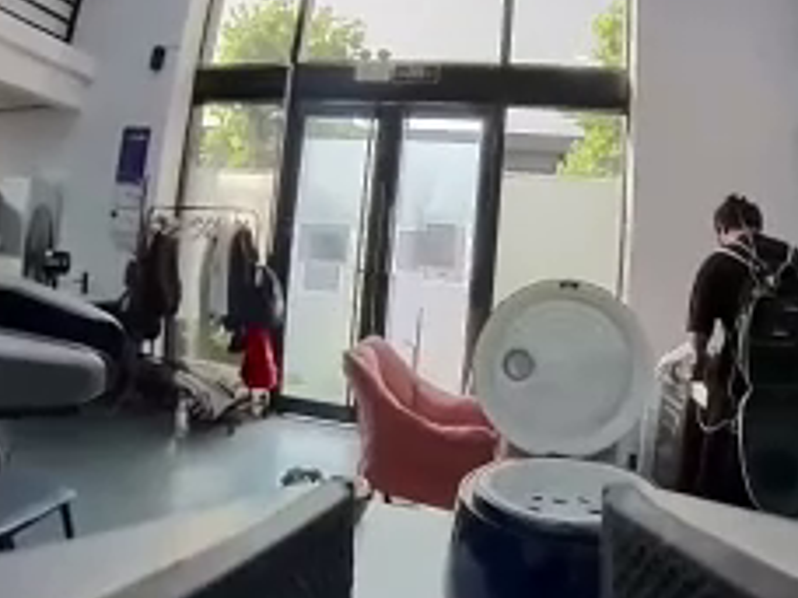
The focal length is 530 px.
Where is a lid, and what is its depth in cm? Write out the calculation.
Position in the image: (561, 361)
Opposite edges: (513, 294), (612, 443)
Size in the image = sqrt((612 - 513)^2 + (443 - 294)^2) = 179 px
Real size ≈ 26.8 cm
Depth = focal length * real size / size in the image = 530 * 26.8 / 179 = 79.4 cm
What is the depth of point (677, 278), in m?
3.257
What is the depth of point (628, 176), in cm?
351.8
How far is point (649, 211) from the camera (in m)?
3.324
